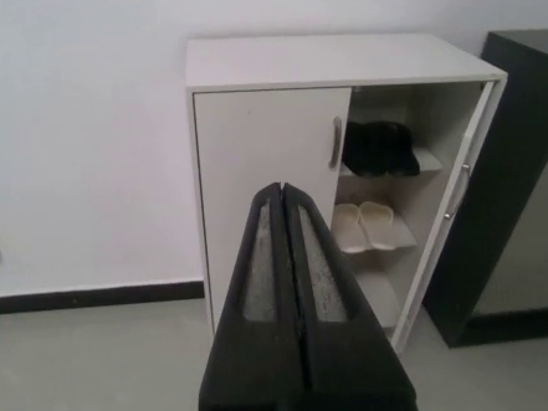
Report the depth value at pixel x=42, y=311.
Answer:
Around 1.340 meters.
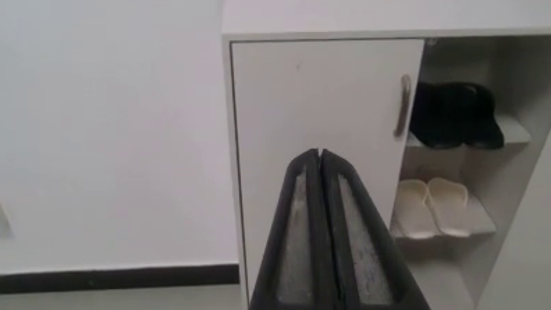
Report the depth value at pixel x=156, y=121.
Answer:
Around 1.075 meters.
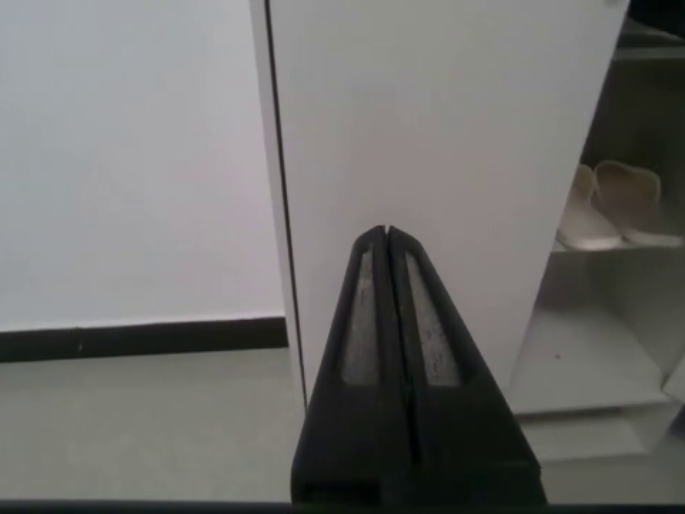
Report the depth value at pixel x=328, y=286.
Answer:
Around 0.496 meters.
